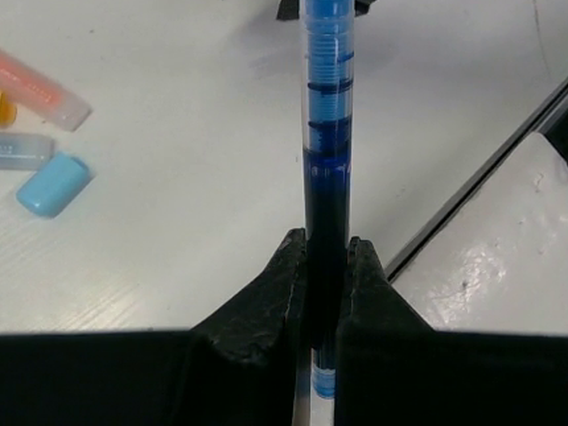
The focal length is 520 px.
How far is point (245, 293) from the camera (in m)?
0.097
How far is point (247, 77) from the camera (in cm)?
41.4
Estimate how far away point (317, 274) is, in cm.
11.5
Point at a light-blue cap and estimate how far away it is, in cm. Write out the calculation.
Position in the image: (56, 183)
Opposite edges: (29, 211), (80, 159)
Size in pixels = √((80 - 29)² + (211 - 159)²) = 73 px
Physical size ≈ 4.4 cm
Depth = focal length · physical size / size in pixels = 520 · 4.4 / 73 = 31.3 cm
